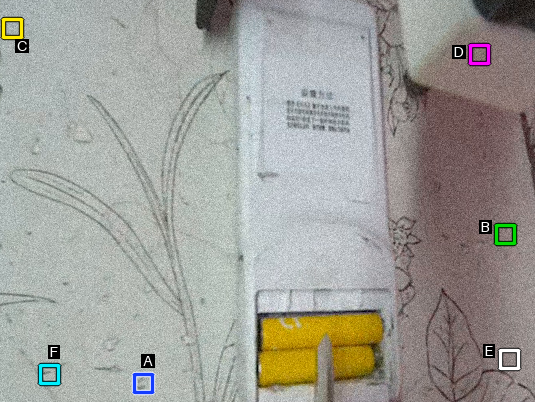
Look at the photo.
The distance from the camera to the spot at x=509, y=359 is 21.5 cm.
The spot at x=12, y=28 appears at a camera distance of 18.7 cm.
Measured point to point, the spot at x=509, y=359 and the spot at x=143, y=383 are 14.5 cm apart.
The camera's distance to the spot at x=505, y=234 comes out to 22.7 cm.
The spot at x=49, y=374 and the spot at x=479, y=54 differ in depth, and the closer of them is the spot at x=479, y=54.
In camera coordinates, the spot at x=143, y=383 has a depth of 17.6 cm.
